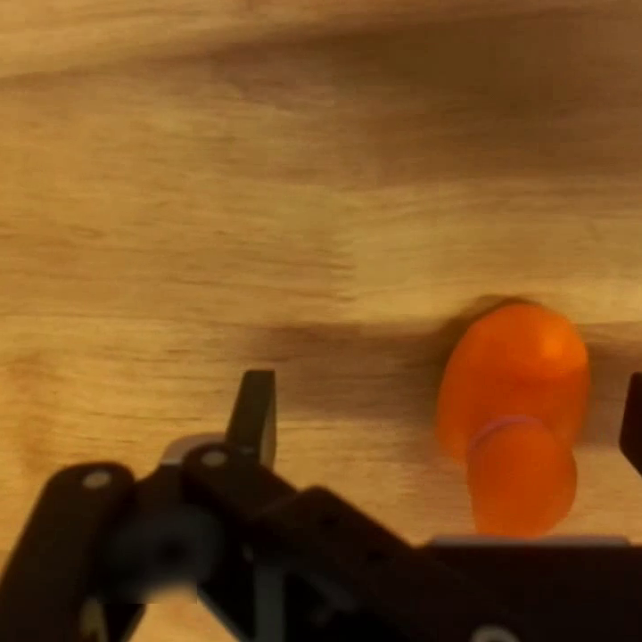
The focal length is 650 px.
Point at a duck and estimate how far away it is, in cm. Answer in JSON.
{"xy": [512, 400], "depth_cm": 15.5}
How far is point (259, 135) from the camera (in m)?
0.165
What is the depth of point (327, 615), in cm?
8.5
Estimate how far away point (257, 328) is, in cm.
18.7
